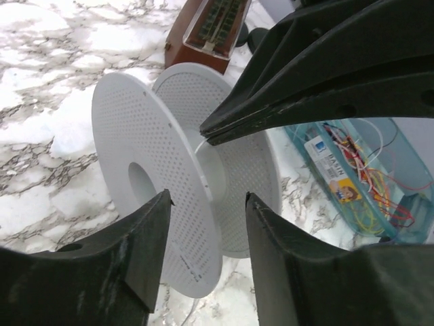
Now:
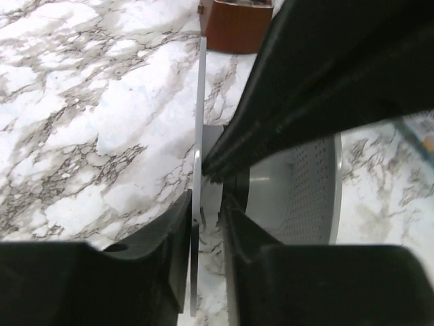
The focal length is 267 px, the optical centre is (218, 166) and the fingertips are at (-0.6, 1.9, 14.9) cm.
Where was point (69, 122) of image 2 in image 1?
[23, 120]
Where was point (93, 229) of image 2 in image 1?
[35, 231]
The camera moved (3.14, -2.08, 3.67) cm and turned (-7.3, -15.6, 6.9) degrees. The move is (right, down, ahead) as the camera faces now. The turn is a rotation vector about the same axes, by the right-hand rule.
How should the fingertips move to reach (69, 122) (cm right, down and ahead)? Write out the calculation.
Same point in image 1: (23, 120)
Lens distortion: small
Without the rotation = (23, 120) rotated by (7.3, 15.6, -6.9) degrees = (110, 110)
Disparity in x = 110 - 69 = 41 px
Pixels from centre = 110 - 218 = -108 px
Depth = (focal length · move right - pixels from centre · move ahead) / disparity = (267 · 3.14 - (-108) · 3.67) / 41 = (838.38 - (-396.36)) / 41 = 1234.74 / 41 = 30.1 cm
Right of the camera ≈ -17.1 cm
Down from the camera ≈ -5.0 cm
From the fingertips = (right, down, depth) - fingertips = (-17.1, -5.0, 30.1) - (-0.6, 1.9, 14.9) = (-16.5, -6.9, 15.2) cm
If I closed now, would that point be between the fingertips? no
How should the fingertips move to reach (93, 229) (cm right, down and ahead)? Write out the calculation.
Same point in image 1: (35, 231)
Lens distortion: small
Without the rotation = (35, 231) rotated by (7.3, 15.6, -6.9) degrees = (135, 204)
Disparity in x = 135 - 93 = 42 px
Pixels from centre = 135 - 218 = -83 px
Depth = (focal length · move right - pixels from centre · move ahead) / disparity = (267 · 3.14 - (-83) · 3.67) / 42 = (838.38 - (-304.61)) / 42 = 1142.99 / 42 = 27.2 cm
Right of the camera ≈ -12.9 cm
Down from the camera ≈ 6.5 cm
From the fingertips = (right, down, depth) - fingertips = (-12.9, 6.5, 27.2) - (-0.6, 1.9, 14.9) = (-12.3, 4.6, 12.3) cm
If I closed now, would that point be between the fingertips? no
